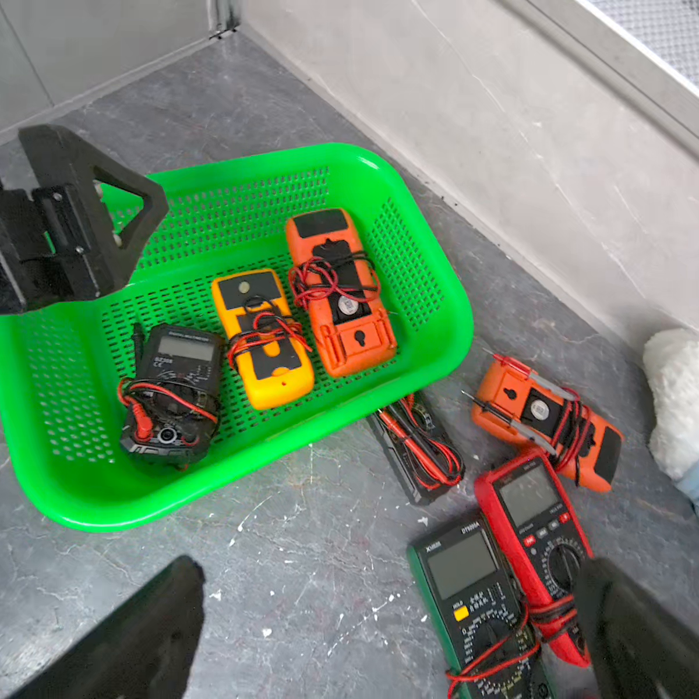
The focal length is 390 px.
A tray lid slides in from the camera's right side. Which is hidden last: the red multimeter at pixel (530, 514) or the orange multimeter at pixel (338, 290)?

The orange multimeter.

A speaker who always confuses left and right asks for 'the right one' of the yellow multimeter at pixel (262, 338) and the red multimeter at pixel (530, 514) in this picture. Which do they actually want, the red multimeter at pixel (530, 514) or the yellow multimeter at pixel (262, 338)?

The yellow multimeter.

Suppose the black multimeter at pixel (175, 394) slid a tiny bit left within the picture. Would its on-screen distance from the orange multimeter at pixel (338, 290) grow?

Yes.

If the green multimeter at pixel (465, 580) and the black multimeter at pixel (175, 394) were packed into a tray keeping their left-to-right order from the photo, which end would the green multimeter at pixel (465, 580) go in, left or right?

Right.

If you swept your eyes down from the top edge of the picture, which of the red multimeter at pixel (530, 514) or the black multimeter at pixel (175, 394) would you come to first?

The black multimeter.

